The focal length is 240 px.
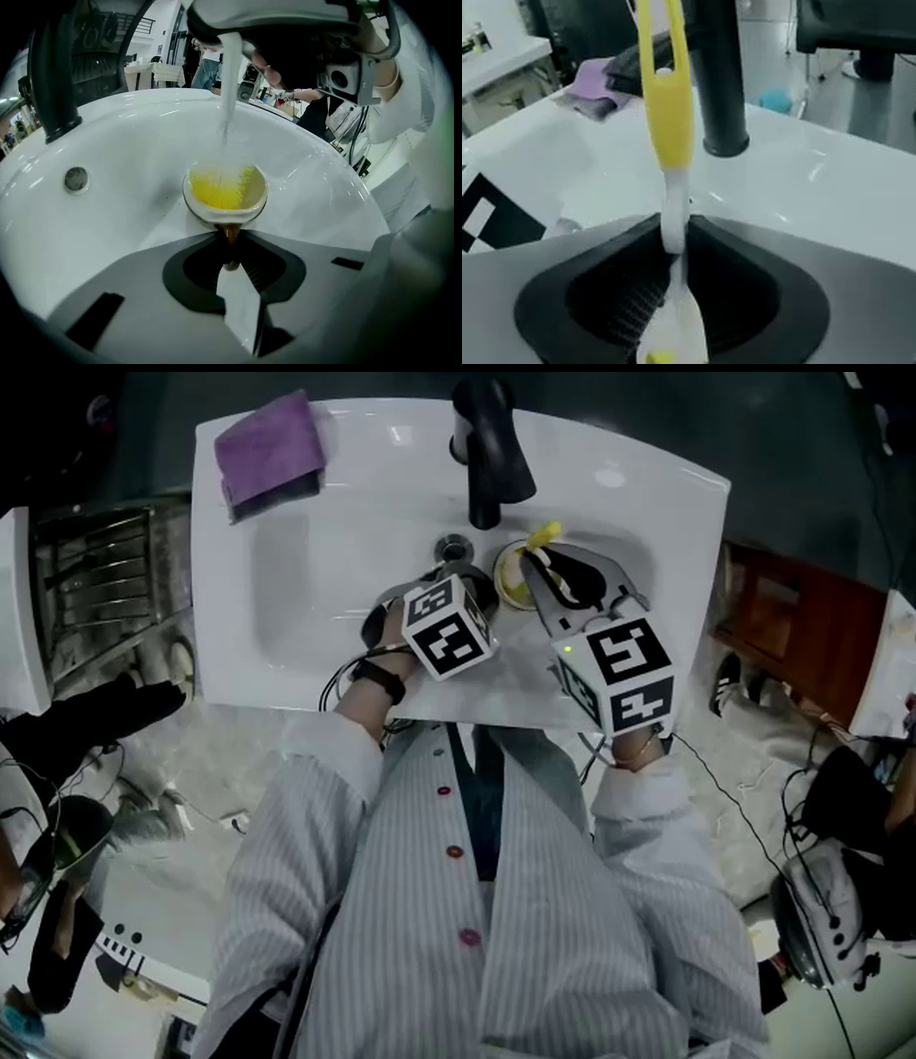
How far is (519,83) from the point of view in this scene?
0.827 metres

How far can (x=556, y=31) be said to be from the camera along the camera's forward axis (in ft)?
3.625

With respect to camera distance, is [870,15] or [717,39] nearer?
[717,39]

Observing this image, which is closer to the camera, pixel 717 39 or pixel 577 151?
pixel 717 39

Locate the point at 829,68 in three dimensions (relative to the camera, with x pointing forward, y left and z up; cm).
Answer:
(107.7, -75.3, 54.4)

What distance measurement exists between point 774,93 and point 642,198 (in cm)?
95.0

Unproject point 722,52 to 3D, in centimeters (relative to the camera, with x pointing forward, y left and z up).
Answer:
(15.9, -2.6, 9.2)

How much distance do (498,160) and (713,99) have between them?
325mm

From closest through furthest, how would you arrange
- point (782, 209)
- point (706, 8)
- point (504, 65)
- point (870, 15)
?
point (706, 8)
point (782, 209)
point (870, 15)
point (504, 65)

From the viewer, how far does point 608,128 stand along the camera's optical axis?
1.009ft

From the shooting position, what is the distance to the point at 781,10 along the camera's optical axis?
1.973 metres

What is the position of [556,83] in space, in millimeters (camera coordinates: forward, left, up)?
(897, 570, 384)

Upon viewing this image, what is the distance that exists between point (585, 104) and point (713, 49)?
236 millimetres

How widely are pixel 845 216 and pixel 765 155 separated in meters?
0.084

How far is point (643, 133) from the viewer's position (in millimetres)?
283

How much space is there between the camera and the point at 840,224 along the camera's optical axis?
6.47 inches

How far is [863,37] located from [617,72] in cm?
57.8

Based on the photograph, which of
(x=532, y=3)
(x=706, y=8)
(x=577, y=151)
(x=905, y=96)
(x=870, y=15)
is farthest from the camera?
(x=532, y=3)

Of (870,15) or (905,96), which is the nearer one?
(870,15)

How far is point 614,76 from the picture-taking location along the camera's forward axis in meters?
0.110

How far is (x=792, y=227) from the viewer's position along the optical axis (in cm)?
17.6

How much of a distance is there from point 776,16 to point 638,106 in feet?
7.569

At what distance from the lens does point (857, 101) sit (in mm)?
892
